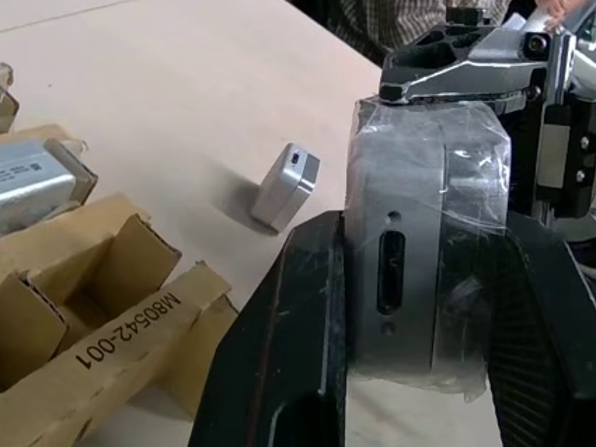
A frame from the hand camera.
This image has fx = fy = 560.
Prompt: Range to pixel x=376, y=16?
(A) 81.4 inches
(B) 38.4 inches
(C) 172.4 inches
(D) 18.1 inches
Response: B

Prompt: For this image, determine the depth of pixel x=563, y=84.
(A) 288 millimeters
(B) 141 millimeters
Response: B

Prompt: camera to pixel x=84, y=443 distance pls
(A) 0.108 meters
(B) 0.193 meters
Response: B

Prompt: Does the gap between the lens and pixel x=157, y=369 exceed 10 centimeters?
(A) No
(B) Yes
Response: B

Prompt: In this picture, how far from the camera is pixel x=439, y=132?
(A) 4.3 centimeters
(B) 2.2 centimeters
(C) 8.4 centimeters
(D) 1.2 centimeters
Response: C

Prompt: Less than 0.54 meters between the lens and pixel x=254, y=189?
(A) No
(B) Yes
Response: B

